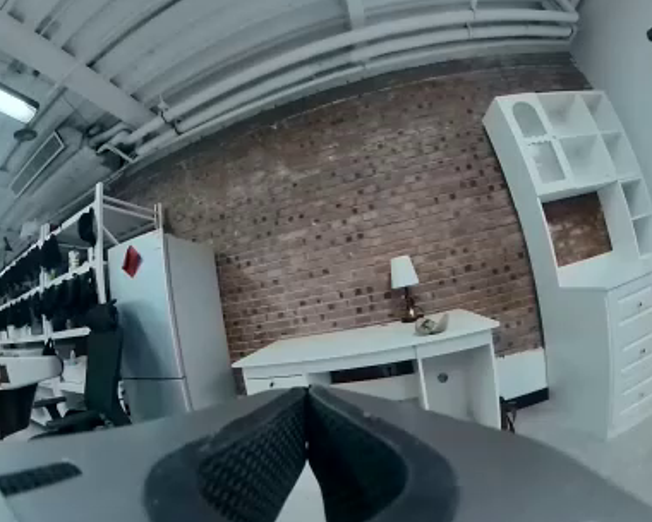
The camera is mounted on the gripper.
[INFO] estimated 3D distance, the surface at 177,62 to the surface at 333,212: 1.65 metres
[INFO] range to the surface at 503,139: 1.33 metres
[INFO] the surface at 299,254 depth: 1.72 metres
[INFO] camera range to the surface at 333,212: 1.70 metres
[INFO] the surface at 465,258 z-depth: 1.51 metres
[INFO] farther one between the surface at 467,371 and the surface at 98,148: The surface at 98,148
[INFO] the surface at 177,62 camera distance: 1.48 metres
